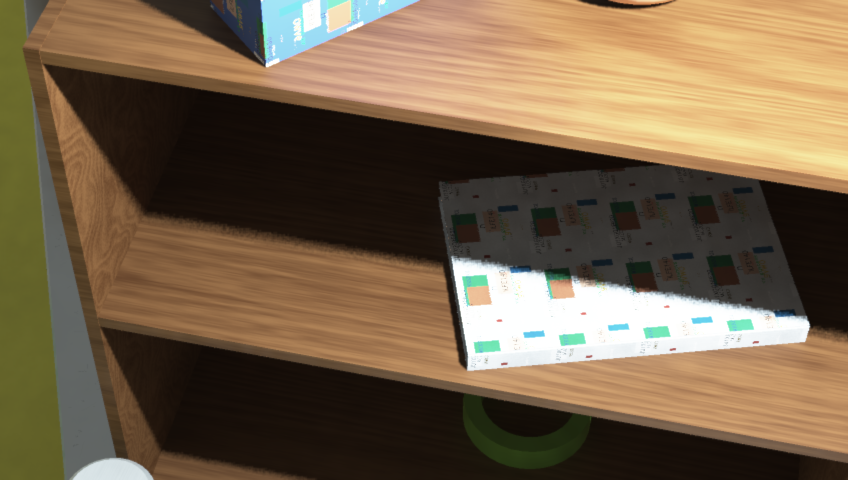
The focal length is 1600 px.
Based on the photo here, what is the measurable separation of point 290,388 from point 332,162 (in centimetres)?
24.0

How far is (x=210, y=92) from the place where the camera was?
47.28 inches

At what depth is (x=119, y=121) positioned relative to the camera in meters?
1.033

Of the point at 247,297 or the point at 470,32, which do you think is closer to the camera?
the point at 470,32

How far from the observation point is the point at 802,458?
1257 mm

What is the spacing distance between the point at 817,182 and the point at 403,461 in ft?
1.734

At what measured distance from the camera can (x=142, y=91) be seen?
1069mm

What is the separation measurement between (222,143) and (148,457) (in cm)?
25.6

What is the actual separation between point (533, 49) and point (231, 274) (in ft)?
0.992

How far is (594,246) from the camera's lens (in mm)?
1082

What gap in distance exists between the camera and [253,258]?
1.092 m

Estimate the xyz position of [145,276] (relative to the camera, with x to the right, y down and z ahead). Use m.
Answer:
(-0.188, 0.025, 1.080)

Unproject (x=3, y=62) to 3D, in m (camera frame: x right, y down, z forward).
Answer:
(-0.725, -0.306, 2.751)

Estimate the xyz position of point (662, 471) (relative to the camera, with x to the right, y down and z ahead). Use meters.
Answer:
(0.188, 0.183, 1.262)

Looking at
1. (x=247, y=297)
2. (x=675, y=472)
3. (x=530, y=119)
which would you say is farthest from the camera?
(x=675, y=472)

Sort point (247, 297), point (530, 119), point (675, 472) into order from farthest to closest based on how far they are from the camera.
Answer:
point (675, 472), point (247, 297), point (530, 119)

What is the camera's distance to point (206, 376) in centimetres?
131.6

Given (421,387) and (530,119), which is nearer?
(530,119)

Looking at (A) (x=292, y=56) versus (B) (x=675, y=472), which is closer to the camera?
(A) (x=292, y=56)

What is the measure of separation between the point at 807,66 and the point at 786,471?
0.479 metres

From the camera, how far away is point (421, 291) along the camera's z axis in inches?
42.33

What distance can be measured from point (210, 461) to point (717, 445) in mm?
404

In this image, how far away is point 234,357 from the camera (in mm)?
1330
